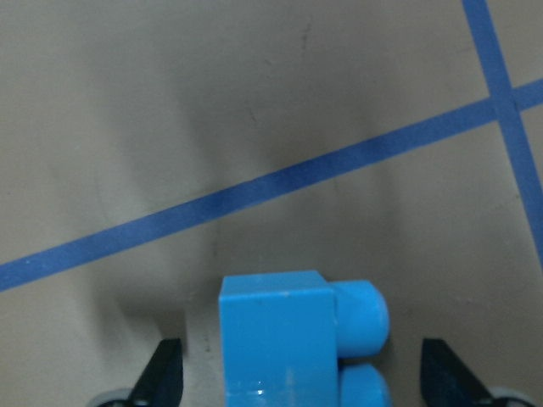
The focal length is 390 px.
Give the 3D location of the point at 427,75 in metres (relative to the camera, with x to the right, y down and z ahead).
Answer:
(0.062, -0.052, 0.158)

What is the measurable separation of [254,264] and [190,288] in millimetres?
27

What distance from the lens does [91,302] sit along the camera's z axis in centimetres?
15.3

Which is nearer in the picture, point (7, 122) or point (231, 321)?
point (231, 321)

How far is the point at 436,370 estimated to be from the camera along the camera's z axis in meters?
0.132

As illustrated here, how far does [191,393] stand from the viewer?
0.156 metres

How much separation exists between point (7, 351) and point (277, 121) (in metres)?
0.138

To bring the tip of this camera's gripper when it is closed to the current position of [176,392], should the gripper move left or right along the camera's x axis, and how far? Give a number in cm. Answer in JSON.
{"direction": "left", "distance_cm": 4.7}

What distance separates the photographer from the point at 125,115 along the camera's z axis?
0.496 ft

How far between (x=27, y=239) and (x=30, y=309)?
1.08 inches

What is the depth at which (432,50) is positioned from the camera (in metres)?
0.158

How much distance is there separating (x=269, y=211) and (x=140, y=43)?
3.20 inches

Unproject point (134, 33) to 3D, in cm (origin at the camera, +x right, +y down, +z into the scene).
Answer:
(-5.3, -6.6, 15.0)

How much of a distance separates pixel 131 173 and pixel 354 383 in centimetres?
11.3

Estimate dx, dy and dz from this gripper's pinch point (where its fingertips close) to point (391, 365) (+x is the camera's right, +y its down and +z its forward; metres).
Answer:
(0.036, 0.009, 0.001)

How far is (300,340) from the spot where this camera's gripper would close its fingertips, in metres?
0.035

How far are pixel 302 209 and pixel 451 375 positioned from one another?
0.076 meters

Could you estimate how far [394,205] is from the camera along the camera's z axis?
0.159m

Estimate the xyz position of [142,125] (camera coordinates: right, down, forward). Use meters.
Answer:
(-0.050, -0.031, 0.152)

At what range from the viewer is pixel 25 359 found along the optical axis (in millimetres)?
152

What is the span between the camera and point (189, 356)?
0.156 meters

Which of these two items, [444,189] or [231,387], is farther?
[444,189]

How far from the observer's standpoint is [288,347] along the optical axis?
0.127 m

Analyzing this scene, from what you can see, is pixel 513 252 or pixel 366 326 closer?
pixel 366 326
